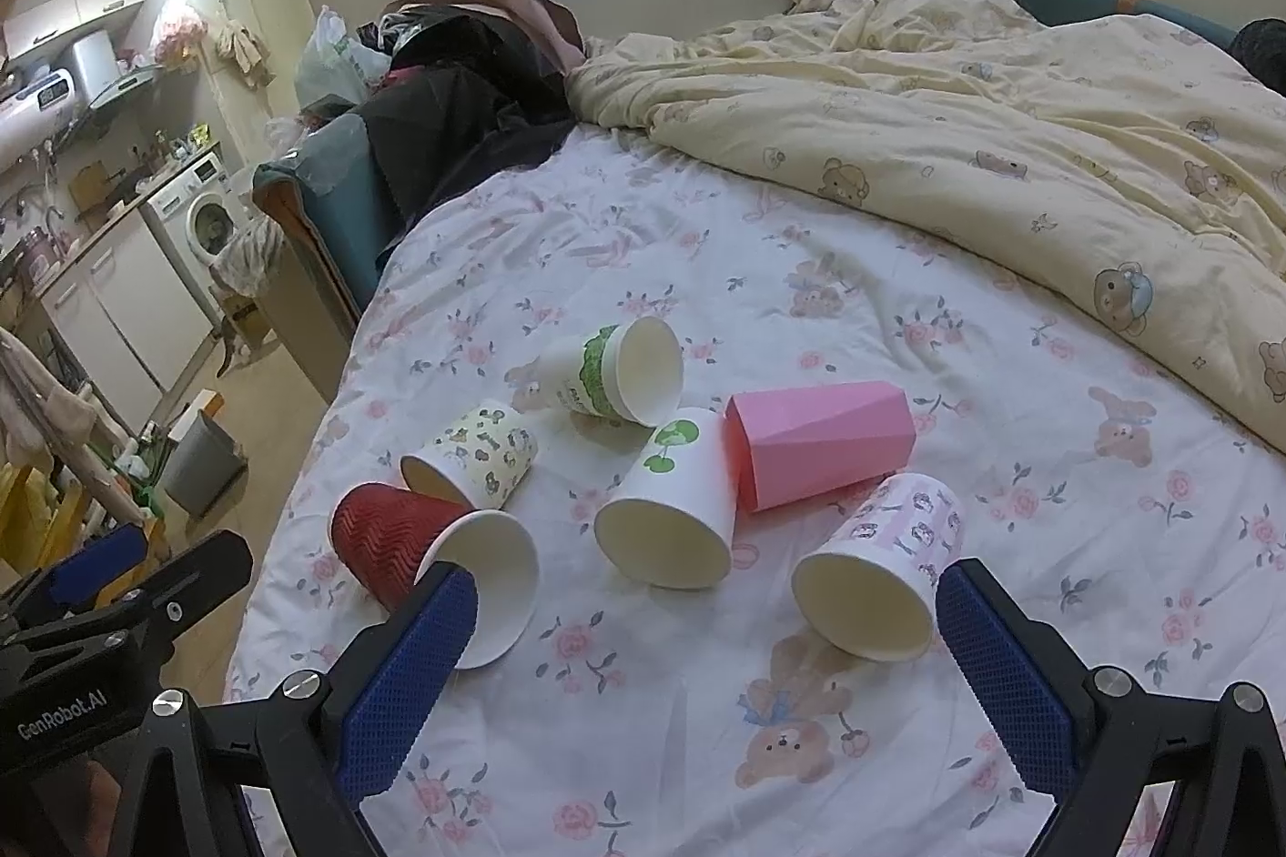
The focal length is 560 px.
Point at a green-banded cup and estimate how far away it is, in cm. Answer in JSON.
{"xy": [624, 375], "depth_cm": 34.5}
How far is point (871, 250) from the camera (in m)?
0.465
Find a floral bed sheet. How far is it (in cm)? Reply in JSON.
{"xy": [693, 784], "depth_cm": 21.2}
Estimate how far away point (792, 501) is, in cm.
29.8
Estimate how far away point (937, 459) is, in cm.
32.0
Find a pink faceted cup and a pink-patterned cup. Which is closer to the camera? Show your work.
Pink faceted cup: at (820, 443), depth ≈ 28.7 cm
Pink-patterned cup: at (879, 566), depth ≈ 20.8 cm
Compare the depths: 20.8 < 28.7
Closer to the camera: pink-patterned cup
